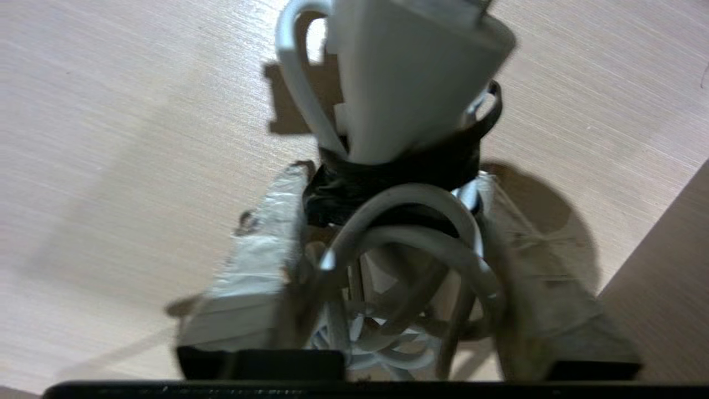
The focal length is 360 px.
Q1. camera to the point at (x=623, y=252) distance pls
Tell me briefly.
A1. The point at (x=623, y=252) sits about 23.7 cm away.

